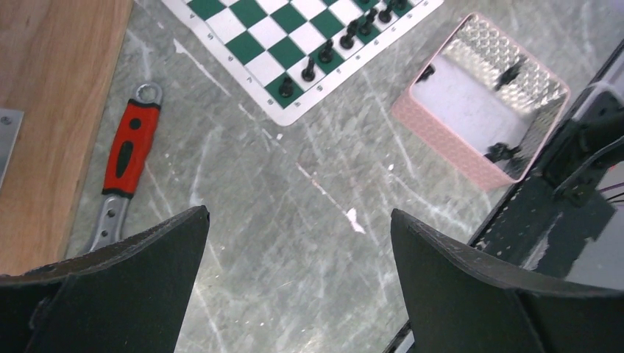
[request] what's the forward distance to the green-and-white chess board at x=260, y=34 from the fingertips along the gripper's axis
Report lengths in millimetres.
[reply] Approximately 318 mm
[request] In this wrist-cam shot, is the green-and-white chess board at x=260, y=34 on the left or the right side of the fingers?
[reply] Left
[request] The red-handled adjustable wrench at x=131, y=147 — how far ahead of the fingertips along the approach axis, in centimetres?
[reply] Approximately 15.3 cm
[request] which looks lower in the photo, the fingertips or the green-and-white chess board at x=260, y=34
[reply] The fingertips
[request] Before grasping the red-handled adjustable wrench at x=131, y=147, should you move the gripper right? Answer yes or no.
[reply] No
